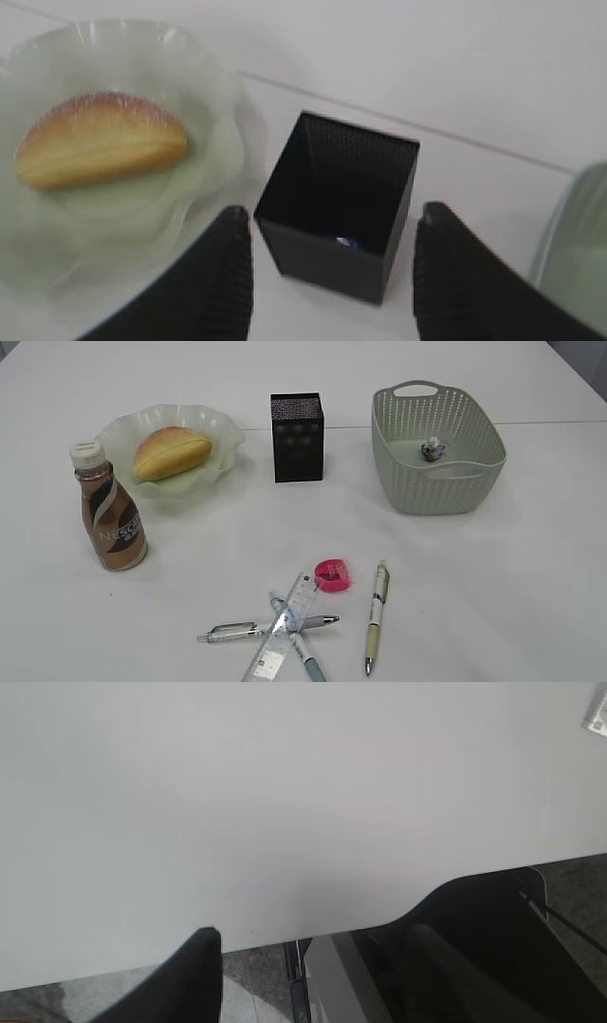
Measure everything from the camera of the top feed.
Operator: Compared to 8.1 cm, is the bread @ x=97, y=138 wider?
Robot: no
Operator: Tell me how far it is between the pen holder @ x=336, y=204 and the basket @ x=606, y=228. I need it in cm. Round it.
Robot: 18 cm
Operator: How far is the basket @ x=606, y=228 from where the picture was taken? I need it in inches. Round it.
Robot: 14 in
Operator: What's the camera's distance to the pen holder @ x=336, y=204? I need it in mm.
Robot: 394 mm
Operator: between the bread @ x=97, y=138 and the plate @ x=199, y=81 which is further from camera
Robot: the plate
